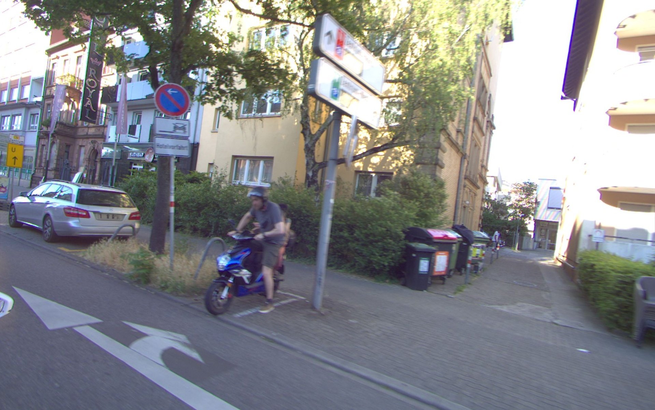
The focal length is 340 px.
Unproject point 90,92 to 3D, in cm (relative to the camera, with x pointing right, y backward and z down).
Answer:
(-1719, -2430, -841)

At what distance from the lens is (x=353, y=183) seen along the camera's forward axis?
1428 cm

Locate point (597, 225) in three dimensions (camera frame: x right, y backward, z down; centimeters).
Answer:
(985, -1235, 40)

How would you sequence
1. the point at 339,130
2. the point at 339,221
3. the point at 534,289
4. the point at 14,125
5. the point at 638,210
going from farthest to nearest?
the point at 14,125
the point at 638,210
the point at 534,289
the point at 339,221
the point at 339,130

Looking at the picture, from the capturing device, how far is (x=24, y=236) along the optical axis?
8678mm

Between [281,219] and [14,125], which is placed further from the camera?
[14,125]

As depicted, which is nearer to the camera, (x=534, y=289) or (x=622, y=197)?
(x=534, y=289)

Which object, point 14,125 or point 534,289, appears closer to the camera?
point 534,289

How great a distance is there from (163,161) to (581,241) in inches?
541

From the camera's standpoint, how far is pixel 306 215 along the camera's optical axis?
9.64 metres

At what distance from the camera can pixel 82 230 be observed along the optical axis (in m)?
7.89

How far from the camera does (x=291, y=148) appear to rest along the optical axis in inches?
543

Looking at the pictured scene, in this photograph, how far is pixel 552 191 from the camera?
36.5m

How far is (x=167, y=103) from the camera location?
6074mm

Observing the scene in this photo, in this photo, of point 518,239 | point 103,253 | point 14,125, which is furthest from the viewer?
point 14,125

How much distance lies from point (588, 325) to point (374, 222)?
4.91 metres

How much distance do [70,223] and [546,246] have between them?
43.2 m

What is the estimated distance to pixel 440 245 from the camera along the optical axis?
8.69m

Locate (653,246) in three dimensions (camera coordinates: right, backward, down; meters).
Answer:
(9.93, -10.30, 0.96)

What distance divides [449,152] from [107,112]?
84.2 ft

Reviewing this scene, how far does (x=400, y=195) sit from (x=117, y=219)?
7738 millimetres

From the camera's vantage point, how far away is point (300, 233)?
34.6 ft

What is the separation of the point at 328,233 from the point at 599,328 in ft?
19.5
